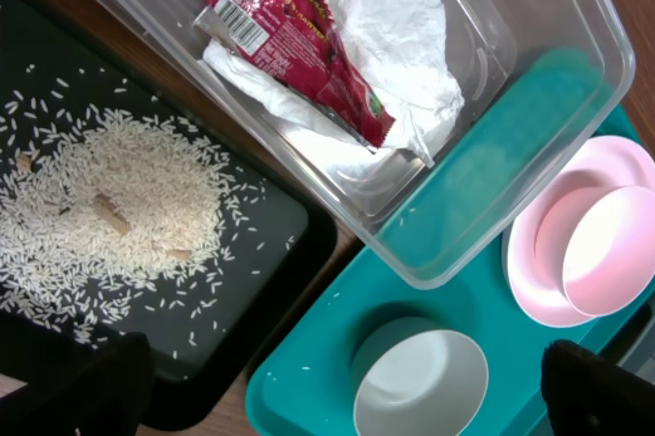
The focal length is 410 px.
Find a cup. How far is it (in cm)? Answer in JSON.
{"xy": [419, 367], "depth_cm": 37.0}
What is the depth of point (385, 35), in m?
0.262
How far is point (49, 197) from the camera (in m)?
0.247
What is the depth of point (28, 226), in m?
0.248
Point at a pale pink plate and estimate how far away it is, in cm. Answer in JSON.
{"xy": [612, 163], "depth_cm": 37.4}
